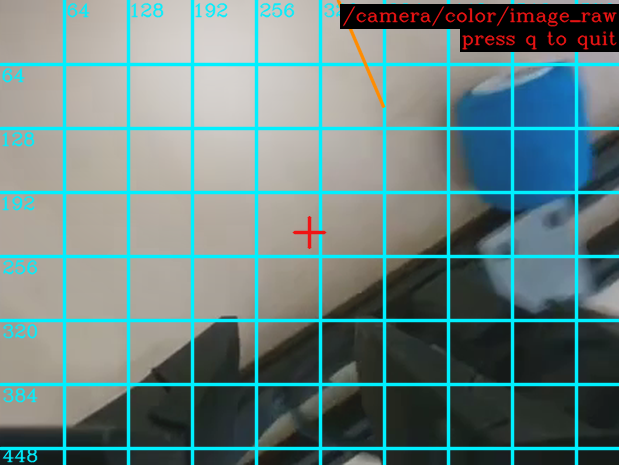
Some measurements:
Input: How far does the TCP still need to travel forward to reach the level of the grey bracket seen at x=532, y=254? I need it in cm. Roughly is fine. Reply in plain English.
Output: Around 11 cm to go.
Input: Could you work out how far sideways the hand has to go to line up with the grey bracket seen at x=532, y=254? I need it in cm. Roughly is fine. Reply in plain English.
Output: Looks like 12 cm right.
